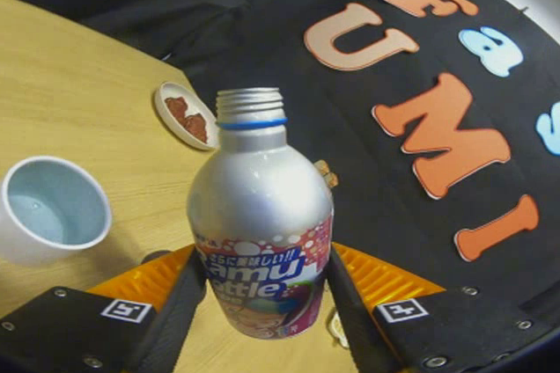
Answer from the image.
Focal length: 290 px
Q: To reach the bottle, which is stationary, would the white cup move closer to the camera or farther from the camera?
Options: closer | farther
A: closer
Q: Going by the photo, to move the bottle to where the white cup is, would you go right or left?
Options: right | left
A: left
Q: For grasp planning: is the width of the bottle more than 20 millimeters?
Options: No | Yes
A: Yes
